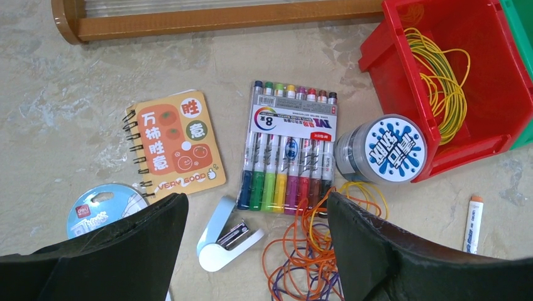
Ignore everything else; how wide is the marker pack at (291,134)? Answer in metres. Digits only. 0.095
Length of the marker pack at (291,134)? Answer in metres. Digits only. 0.140
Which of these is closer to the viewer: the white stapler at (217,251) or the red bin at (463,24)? white stapler
